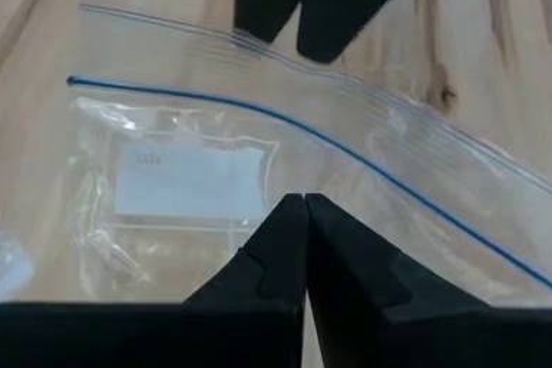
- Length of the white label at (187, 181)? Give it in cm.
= 6.8
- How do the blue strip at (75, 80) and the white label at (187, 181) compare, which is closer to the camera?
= white label
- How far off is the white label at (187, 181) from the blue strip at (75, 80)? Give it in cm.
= 9.6
